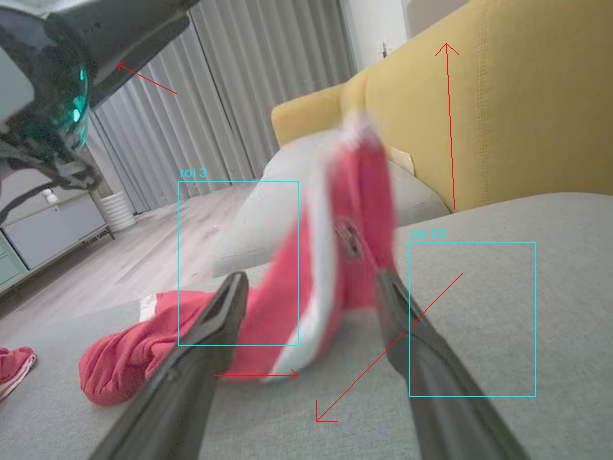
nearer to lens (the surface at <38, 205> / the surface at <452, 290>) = surface at <452, 290>
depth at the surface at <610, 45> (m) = 0.49
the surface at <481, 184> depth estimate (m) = 0.60
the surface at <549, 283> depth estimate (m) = 0.27
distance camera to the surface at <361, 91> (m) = 1.61
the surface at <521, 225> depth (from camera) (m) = 0.38
